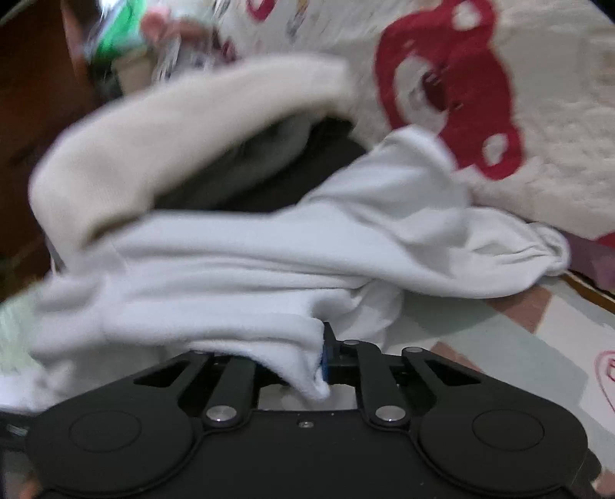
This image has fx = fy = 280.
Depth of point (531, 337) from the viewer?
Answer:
8.1 in
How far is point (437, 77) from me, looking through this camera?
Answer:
11.6 in
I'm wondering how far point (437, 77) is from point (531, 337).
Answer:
13.1 in
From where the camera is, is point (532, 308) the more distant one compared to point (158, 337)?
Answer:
yes
